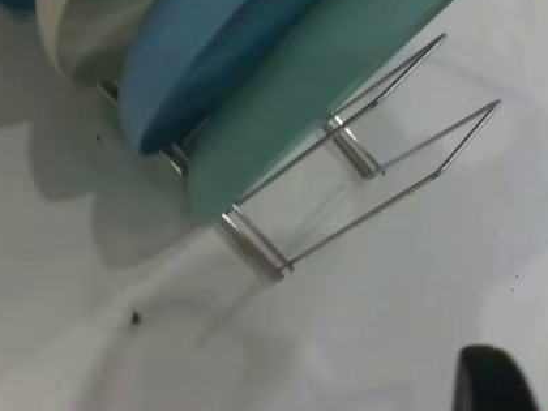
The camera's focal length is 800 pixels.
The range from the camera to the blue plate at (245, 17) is two hundred thirty-one millimetres.
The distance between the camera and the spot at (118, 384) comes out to three hundred twelve millimetres.
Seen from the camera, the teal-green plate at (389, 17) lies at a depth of two hundred eighteen millimetres.
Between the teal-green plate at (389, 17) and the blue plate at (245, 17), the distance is forty-two millimetres.
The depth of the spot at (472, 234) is four hundred forty-two millimetres.
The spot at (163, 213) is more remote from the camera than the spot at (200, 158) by seventy-one millimetres.
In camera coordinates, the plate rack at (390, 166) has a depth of four hundred twenty-five millimetres.
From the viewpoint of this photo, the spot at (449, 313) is four hundred fourteen millimetres away.
